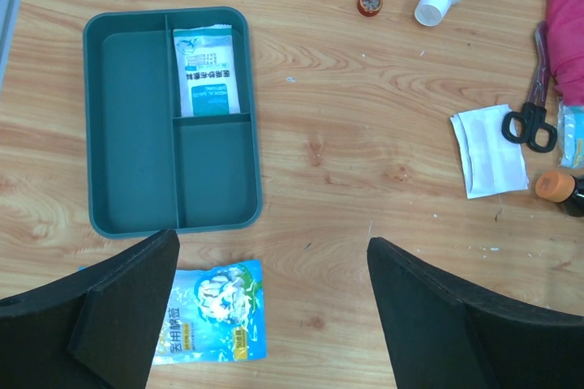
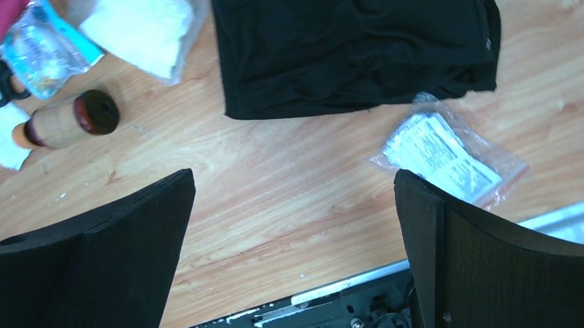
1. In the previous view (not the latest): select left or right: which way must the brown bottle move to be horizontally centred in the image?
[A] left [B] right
A
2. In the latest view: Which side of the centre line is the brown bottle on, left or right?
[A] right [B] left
B
